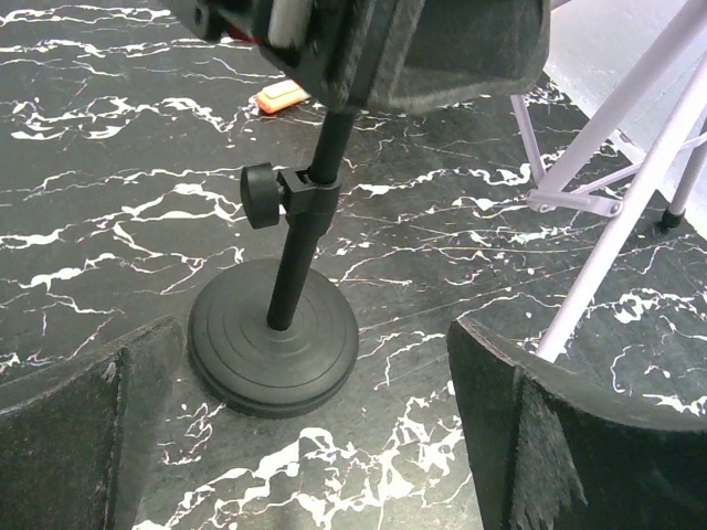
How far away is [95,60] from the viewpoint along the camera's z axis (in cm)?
43.5

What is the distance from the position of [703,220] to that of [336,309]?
465 millimetres

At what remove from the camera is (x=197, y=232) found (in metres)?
0.354

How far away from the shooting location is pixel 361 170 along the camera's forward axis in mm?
444

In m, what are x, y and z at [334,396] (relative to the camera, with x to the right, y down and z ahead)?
(-0.013, 0.085, 0.309)

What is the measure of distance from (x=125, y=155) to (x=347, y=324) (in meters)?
0.226

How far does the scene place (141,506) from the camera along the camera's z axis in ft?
0.801

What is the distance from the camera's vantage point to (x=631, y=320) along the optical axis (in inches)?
16.80

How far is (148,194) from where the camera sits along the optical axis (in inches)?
14.23

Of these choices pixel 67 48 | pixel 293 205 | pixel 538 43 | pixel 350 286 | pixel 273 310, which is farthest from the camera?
pixel 67 48

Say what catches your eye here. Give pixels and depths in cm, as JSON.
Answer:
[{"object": "black desk stand", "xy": [273, 348], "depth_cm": 29.4}]

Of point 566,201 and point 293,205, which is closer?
point 293,205

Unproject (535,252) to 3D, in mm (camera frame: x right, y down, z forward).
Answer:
(166, -12, 444)

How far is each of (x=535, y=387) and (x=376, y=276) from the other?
0.950 feet

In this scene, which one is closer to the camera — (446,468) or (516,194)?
(446,468)

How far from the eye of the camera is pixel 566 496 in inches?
2.95

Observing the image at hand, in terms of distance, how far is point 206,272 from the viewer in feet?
1.104
